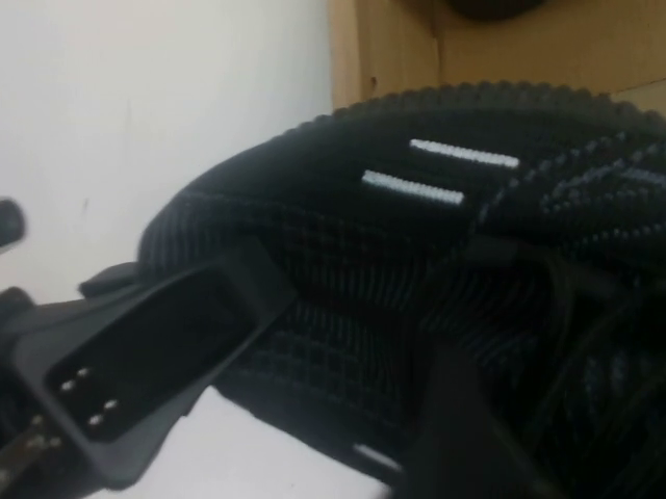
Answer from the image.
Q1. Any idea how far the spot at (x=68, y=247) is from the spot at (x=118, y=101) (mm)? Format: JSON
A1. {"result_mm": 170}

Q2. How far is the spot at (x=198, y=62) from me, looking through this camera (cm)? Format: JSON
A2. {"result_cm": 63.2}

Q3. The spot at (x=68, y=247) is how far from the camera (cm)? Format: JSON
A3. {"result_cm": 68.9}

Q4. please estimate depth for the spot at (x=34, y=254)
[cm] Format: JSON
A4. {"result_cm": 71.1}

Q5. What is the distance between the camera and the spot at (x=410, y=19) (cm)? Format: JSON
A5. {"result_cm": 41.5}

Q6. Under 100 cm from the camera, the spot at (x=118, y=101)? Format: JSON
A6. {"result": true}

